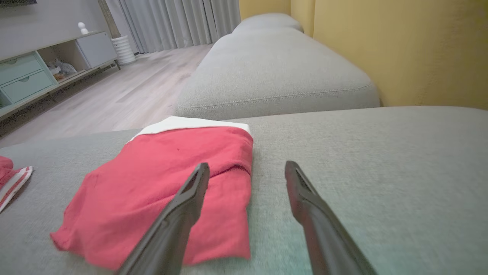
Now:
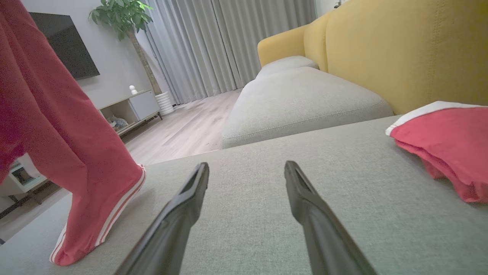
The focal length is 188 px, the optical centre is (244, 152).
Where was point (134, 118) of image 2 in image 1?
[84, 65]
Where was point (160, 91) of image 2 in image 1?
[118, 33]
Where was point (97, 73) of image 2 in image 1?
[33, 1]
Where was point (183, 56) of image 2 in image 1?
out of view
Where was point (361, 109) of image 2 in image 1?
[347, 90]
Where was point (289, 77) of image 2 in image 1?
[269, 37]
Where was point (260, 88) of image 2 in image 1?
[233, 46]
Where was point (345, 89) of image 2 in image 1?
[332, 63]
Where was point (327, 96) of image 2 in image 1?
[310, 67]
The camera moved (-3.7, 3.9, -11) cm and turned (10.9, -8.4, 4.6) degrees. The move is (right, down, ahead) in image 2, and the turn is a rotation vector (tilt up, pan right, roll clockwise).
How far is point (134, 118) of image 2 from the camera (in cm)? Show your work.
Same point in image 1: (84, 65)
Lens distortion: too large to triangulate
Estimated depth ≈ 254.6 cm
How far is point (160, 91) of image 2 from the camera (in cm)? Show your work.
Same point in image 1: (118, 33)
Lens distortion: small
Without the rotation = (118, 33) rotated by (-10.9, 8.4, -4.6) degrees = (157, 93)
Parallax in x = 157 − 160 = -3 px, too small to triangulate
Estimated depth ≈ 323.3 cm
